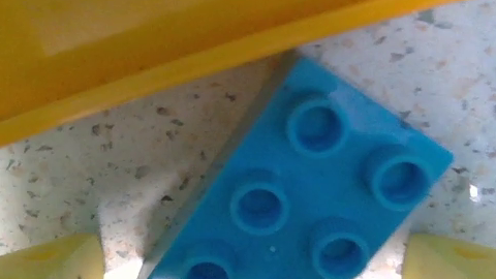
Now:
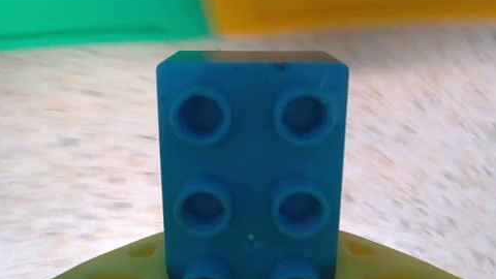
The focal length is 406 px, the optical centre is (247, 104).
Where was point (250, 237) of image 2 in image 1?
moved
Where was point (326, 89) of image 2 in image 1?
moved
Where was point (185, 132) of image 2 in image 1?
moved
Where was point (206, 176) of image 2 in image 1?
moved
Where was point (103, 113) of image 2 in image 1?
out of view
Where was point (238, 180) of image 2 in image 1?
moved
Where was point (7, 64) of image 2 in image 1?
out of view
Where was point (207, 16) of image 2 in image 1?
out of view
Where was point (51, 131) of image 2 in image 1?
out of view
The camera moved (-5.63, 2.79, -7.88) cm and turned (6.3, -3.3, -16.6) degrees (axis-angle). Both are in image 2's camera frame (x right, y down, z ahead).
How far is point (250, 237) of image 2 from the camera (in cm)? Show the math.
Same point in image 1: it moved, so can't triangulate
Depth by eye ≈ 7.2 cm
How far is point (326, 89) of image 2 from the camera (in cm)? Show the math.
Same point in image 1: it moved, so can't triangulate
Depth by eye ≈ 6.6 cm
